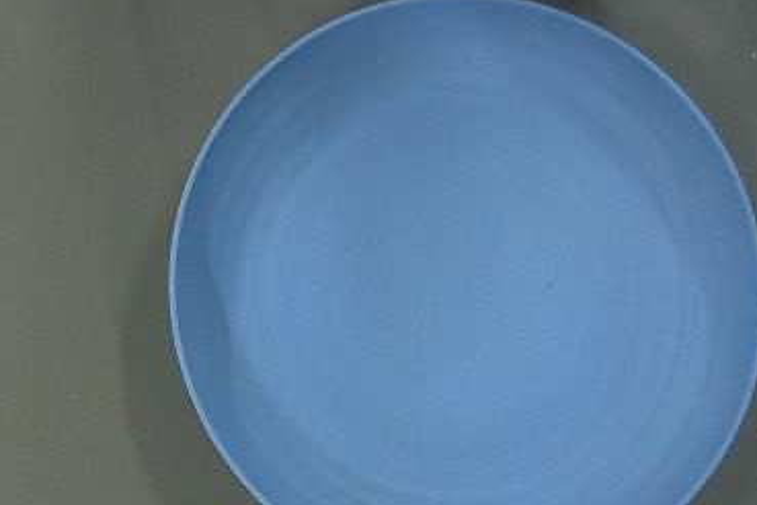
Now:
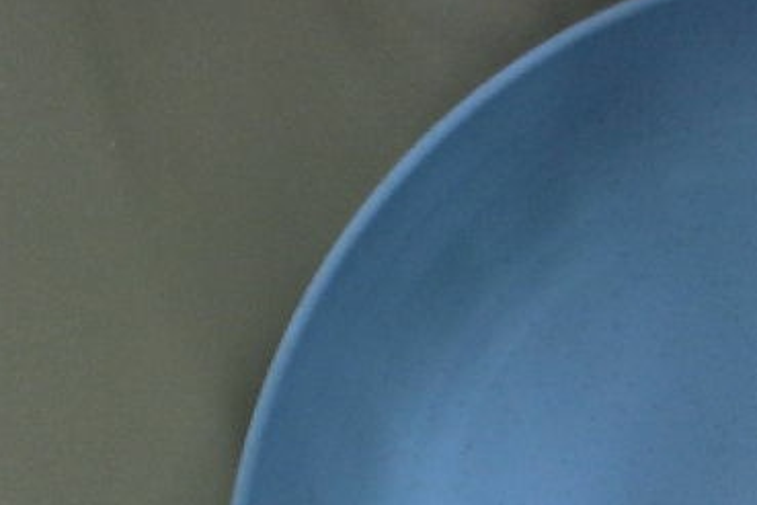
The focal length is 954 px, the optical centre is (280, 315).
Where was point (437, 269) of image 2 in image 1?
[288, 120]
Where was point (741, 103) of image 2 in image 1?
[438, 62]
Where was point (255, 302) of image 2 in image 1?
[202, 132]
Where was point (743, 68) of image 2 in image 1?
[438, 45]
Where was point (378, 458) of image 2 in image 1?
[252, 206]
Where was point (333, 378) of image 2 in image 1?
[233, 159]
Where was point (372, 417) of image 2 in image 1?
[251, 185]
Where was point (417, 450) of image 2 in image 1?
[271, 207]
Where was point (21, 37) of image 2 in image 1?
out of view
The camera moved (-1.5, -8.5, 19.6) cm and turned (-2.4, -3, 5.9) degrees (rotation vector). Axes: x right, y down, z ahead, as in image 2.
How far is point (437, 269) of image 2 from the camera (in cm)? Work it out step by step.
Match in image 1: (288, 120)
Lens distortion: small
Without the rotation = (288, 120) rotated by (2.4, 3, -5.9) degrees = (316, 75)
Shift in y = 75 − 269 = -194 px
Pixels from centre = 75 − 315 = -240 px
Depth = (focal length × move down − pixels from centre × move ahead) ÷ shift = (954 × (-8.5) − (-240) × 19.6) ÷ (-194) = (-8109 − (-4704)) ÷ (-194) = -3405 ÷ (-194) = 17.6 cm
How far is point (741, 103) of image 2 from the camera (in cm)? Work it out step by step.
Match in image 1: (438, 62)
Lens distortion: small
Without the rotation = (438, 62) rotated by (2.4, 3, -5.9) degrees = (462, -2)
Shift in x = 462 − 741 = -279 px
Pixels from centre = 462 − 280 = 182 px
Depth = (focal length × move right − pixels from centre × move ahead) ÷ shift = (954 × (-1.5) − 182 × 19.6) ÷ (-279) = (-1431 − 3567.2) ÷ (-279) = -4998.2 ÷ (-279) = 17.9 cm
